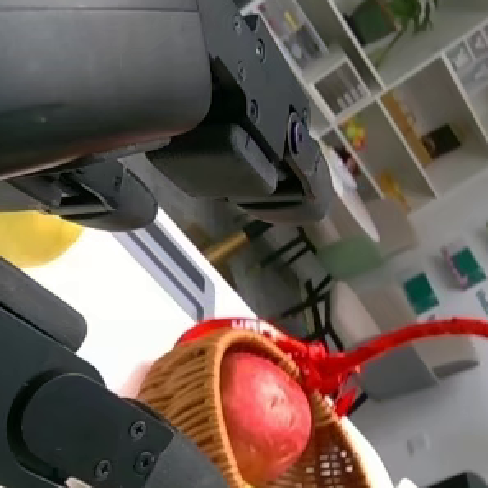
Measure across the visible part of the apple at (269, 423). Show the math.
Physical size ≈ 6.8 cm
Edges: (251, 353), (282, 474)
Size in pixels = sqrt((282 - 251)^2 + (474 - 353)^2) = 125 px
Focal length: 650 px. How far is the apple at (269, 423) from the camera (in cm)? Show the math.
Distance from the camera = focal length * physical size / size in pixels = 650 * 6.8 / 125 = 35.4 cm
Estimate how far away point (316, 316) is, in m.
3.595
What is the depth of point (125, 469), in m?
0.110
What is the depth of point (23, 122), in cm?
6.9
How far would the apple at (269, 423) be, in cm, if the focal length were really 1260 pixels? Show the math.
Distance from the camera = focal length * physical size / size in pixels = 1260 * 6.8 / 125 = 68.5 cm
